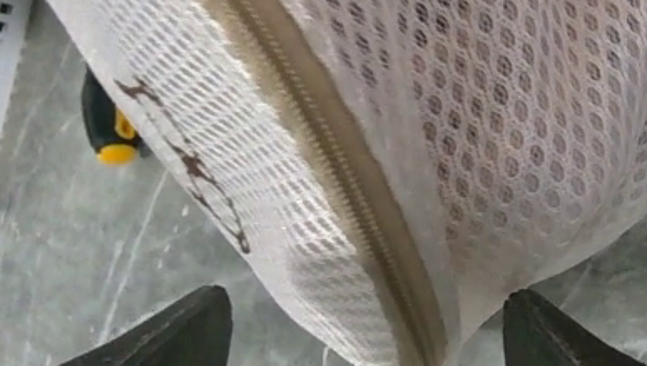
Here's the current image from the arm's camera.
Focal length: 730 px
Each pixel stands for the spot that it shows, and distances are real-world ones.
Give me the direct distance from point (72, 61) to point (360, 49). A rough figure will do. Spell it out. Thirty-four centimetres
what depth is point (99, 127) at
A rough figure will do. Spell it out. Thirty-four centimetres
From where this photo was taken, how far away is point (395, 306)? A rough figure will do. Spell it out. Thirteen centimetres
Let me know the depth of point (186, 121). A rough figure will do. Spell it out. Sixteen centimetres
